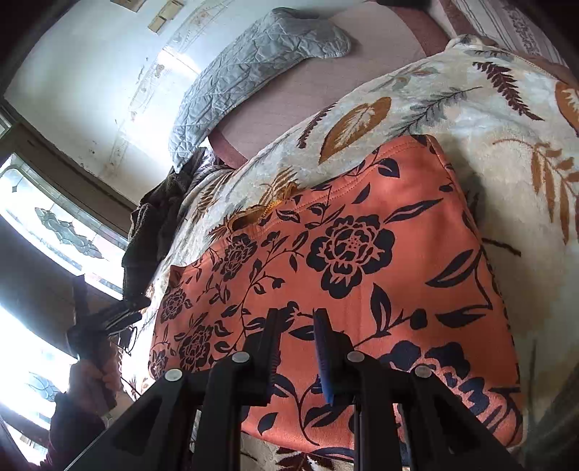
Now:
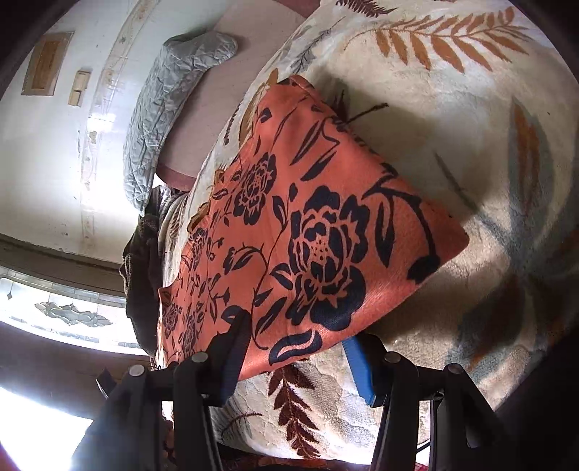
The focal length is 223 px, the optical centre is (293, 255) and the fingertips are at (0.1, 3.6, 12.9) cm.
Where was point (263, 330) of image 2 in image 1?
[316, 425]
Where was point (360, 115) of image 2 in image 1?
[489, 242]
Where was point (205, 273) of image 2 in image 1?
[240, 297]
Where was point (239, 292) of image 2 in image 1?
[293, 365]
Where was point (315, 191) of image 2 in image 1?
[448, 343]
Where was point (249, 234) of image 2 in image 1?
[326, 306]
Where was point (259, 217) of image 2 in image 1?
[346, 295]
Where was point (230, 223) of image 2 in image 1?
[298, 269]
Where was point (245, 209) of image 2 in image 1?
[327, 268]
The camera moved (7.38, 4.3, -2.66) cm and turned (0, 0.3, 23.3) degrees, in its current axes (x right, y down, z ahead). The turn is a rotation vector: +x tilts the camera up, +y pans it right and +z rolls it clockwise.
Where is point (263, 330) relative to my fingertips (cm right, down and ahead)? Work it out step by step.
Same point in image 1: (316, 425)
Lens distortion: too large to triangulate
Depth: about 13.3 cm
Right of the camera: about -1.9 cm
Down from the camera: about 4.7 cm
From the fingertips = (right, down, depth) - fingertips = (-1.9, 4.7, 13.3) - (0.1, 3.6, 12.9) = (-2.0, 1.1, 0.4) cm
If I closed now, would that point be between the fingertips? maybe
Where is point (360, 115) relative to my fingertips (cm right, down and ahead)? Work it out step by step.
Same point in image 1: (489, 242)
Lens distortion: too large to triangulate
Depth: about 13.9 cm
Right of the camera: about 5.1 cm
Down from the camera: about -10.5 cm
From the fingertips = (right, down, depth) - fingertips = (5.1, -10.5, 13.9) - (0.1, 3.6, 12.9) = (5.0, -14.1, 1.0) cm
If I closed now, would that point be between the fingertips? no
